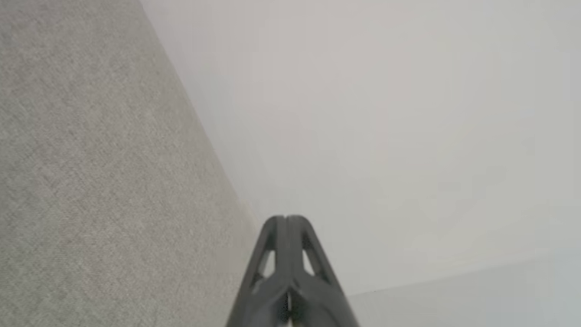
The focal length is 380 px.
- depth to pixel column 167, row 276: 27 cm
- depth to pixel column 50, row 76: 22 cm
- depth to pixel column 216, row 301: 33 cm
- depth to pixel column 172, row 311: 26 cm
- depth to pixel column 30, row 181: 18 cm
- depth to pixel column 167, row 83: 37 cm
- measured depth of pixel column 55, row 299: 18 cm
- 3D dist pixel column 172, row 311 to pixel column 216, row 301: 7 cm
